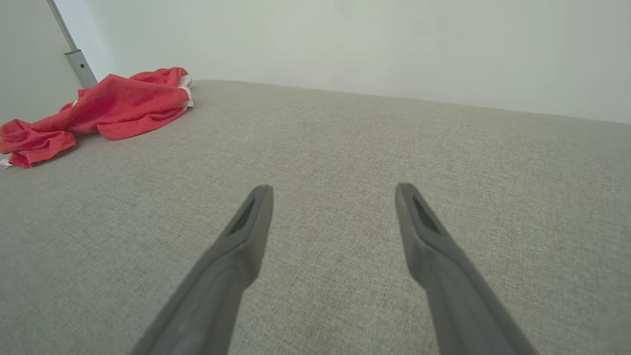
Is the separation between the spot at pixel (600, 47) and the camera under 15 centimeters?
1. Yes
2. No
2
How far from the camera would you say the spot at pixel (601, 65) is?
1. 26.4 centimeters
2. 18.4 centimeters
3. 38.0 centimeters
3
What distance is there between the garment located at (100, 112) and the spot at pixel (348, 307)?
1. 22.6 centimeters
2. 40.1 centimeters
2
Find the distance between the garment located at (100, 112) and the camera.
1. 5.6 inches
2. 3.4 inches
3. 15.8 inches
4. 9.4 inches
3
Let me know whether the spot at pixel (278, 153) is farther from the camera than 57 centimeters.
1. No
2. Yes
1
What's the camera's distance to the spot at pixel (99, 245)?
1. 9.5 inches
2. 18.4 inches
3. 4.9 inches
1
